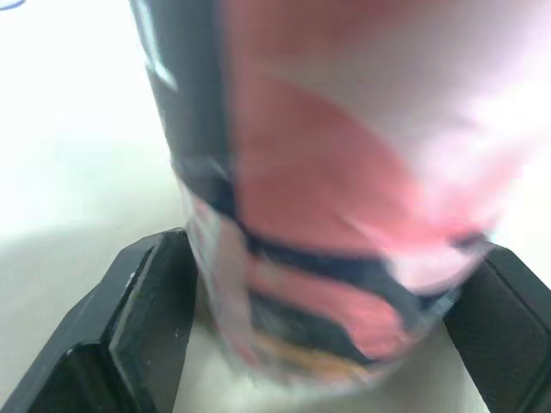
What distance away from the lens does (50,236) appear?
107 mm

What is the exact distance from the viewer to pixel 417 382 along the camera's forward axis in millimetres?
76

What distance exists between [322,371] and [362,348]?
0.011 metres

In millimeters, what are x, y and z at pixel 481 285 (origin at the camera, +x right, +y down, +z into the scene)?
(43, 16, 69)

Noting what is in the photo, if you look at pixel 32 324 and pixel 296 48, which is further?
pixel 32 324

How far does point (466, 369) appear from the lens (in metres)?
0.079

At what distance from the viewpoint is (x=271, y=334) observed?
0.214 feet

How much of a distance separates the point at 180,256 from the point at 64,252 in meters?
0.050

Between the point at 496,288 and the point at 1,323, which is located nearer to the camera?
the point at 496,288

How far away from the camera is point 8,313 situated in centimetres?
8.9

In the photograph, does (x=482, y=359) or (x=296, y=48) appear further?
(x=482, y=359)

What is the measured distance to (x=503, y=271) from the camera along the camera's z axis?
0.067 meters

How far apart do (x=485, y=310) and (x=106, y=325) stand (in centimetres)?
7.3

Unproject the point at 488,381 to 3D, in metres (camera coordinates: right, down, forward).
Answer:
(0.044, 0.036, 0.068)

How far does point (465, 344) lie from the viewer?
0.073 m

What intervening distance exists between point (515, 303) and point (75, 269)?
0.110 metres

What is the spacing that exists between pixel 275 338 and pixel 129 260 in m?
0.033

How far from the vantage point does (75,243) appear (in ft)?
0.342

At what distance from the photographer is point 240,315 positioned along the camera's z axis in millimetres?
67

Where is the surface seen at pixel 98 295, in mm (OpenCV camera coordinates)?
(-32, 16, 60)

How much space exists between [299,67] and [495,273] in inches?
2.20
